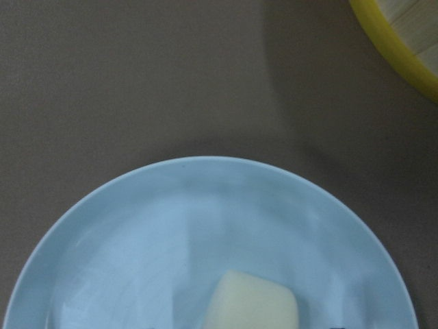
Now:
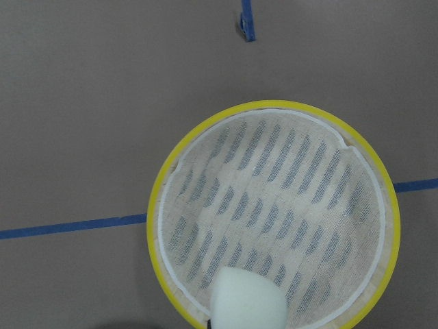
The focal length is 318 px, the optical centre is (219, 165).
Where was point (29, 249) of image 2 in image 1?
out of view
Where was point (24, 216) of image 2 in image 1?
out of view
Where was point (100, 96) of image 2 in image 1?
out of view
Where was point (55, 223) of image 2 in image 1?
out of view
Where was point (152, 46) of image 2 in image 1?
out of view
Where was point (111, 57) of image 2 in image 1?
out of view
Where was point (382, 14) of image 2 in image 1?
out of view
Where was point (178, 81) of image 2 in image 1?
out of view
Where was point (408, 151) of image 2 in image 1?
out of view
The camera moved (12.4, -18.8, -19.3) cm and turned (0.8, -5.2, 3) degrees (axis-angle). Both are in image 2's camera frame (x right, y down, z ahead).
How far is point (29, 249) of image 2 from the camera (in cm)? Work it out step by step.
In image 1: out of view, so can't triangulate
Depth ≈ 37.1 cm
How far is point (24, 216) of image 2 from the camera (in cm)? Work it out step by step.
In image 1: out of view, so can't triangulate
Depth ≈ 37.2 cm
